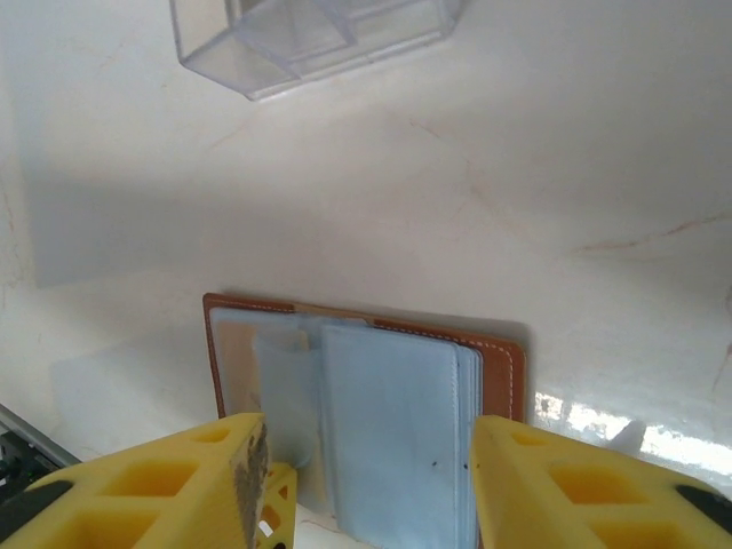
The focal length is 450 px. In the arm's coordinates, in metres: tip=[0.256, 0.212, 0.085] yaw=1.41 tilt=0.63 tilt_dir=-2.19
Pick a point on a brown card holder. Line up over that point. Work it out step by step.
Brown card holder: pixel (503, 360)
Spot straight below the gripper: (482, 339)
Gap right in the picture ≈ 0.008 m
Gap up in the picture ≈ -0.006 m
Picture right, in the arm's axes = (cos(yaw), sin(yaw)) = (cos(1.41), sin(1.41)) = (0.160, 0.987)
Picture up, in the arm's axes = (-sin(yaw), cos(yaw)) = (-0.987, 0.160)
Move = gap right × picture right + gap up × picture up = 0.008 × (0.160, 0.987) + (-0.006) × (-0.987, 0.160) = (0.007, 0.007) m
Target = tip + move = (0.256, 0.212) + (0.007, 0.007) = (0.263, 0.219) m
Distance to move = √(0.007² + 0.007²) = 0.010 m
Already lined up (within 0.02 m)? 0.010 < 0.02, so yes
